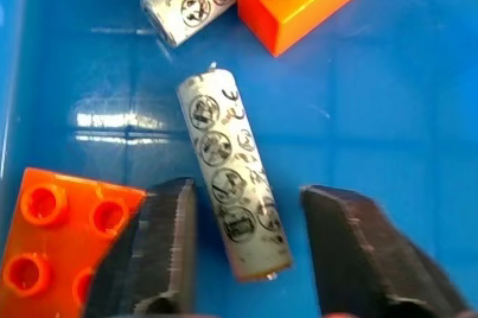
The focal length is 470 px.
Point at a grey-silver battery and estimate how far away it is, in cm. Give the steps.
Position in the image: (233, 194)
Endpoints: (201, 74), (267, 278)
Span in pixels = sqrt((267 - 201)^2 + (278 - 74)^2) = 214 px
Physical span: about 4.9 cm
Distance = focal length * physical span / span in pixels = 470 * 4.9 / 214 = 10.8 cm
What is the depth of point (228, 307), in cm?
11.7
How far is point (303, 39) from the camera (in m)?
0.126
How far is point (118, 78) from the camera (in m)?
0.123
